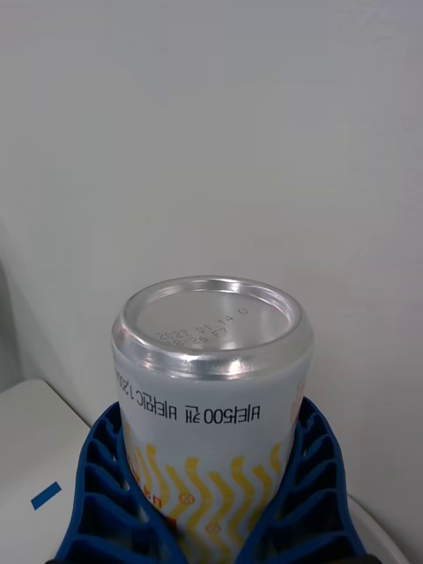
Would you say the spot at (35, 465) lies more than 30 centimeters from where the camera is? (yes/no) yes
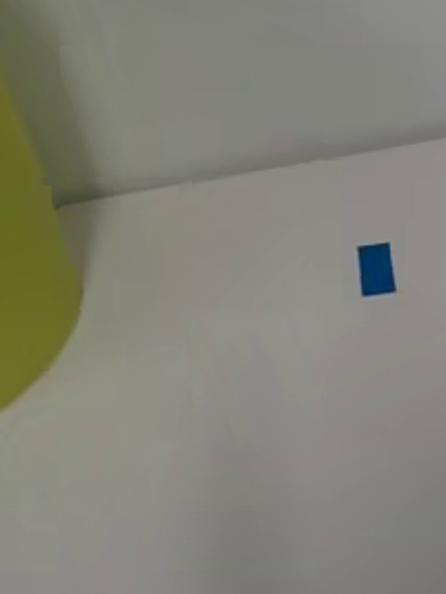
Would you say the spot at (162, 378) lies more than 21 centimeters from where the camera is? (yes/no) yes
